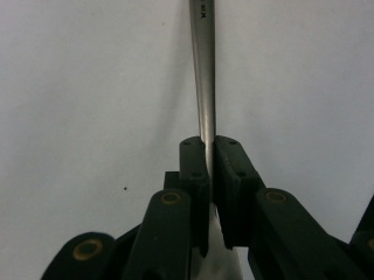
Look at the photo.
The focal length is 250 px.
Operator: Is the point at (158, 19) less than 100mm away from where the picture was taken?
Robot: no
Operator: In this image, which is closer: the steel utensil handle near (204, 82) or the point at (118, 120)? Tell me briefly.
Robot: Closer: the steel utensil handle near (204, 82)
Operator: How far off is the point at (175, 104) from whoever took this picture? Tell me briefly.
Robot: Roughly 132mm.
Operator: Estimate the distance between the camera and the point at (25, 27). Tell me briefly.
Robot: About 131mm from the camera.
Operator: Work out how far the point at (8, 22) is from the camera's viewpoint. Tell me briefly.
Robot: Roughly 130mm from the viewpoint.
